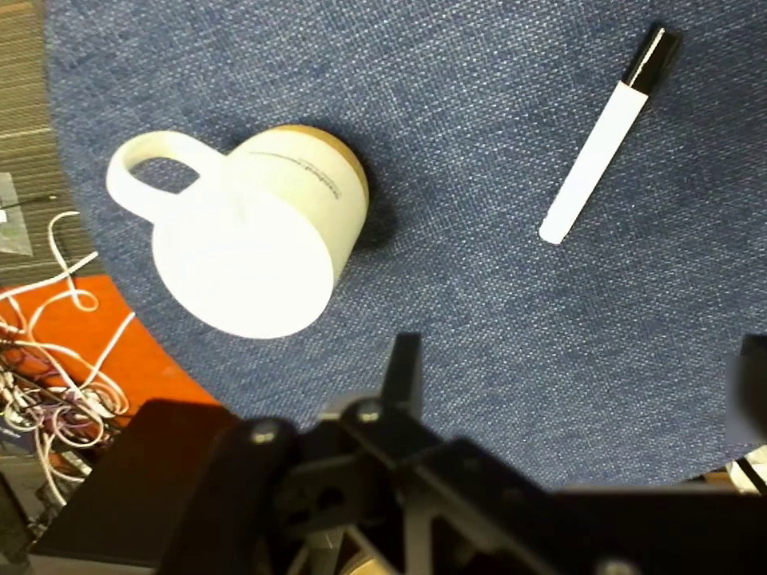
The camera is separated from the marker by 333 millimetres.
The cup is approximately 105 millimetres in width.
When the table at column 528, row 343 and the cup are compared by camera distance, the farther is the table.
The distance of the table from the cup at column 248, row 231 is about 232 millimetres.
